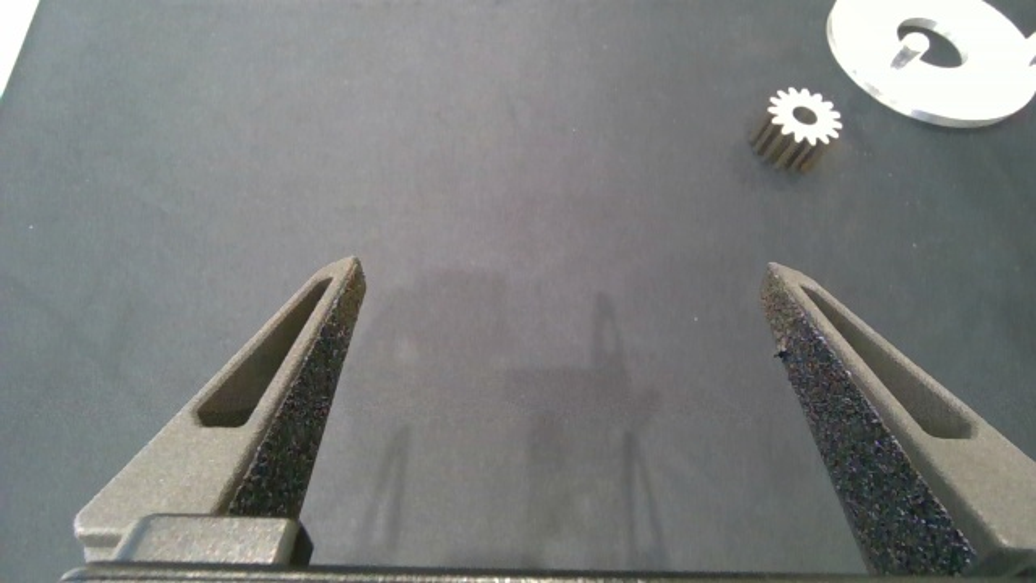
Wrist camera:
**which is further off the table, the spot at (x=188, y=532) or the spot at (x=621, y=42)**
the spot at (x=188, y=532)

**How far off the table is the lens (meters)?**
0.236 m

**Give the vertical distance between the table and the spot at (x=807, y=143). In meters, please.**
0.022 m

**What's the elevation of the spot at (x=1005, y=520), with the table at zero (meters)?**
0.170 m

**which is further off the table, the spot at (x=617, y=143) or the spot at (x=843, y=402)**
the spot at (x=843, y=402)

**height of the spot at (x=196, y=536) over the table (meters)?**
0.167 m

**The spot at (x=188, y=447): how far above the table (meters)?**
0.159 m

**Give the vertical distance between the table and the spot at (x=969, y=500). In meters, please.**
0.169 m

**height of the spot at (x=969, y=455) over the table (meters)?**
0.165 m

